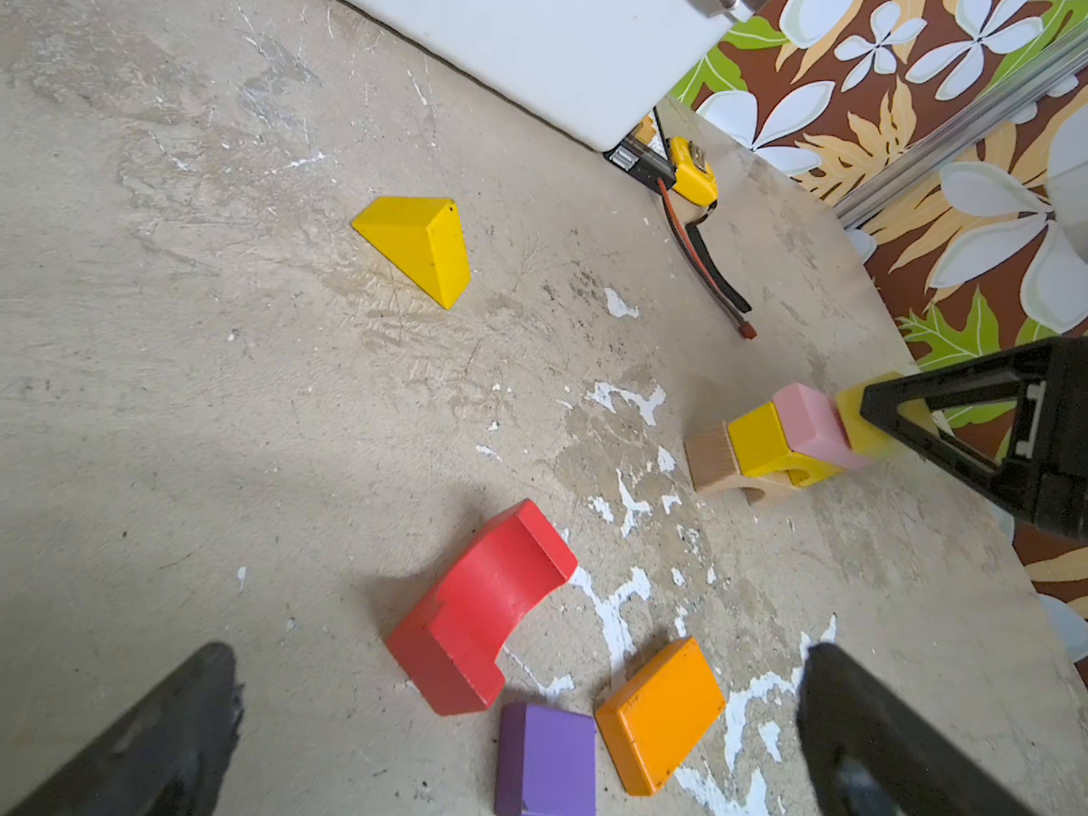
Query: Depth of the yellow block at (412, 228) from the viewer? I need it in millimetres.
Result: 252 millimetres
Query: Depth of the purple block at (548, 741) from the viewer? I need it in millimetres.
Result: 188 millimetres
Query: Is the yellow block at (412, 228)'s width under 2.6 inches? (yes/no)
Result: yes
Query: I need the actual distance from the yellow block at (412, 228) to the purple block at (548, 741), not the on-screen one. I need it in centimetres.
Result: 19.1 centimetres
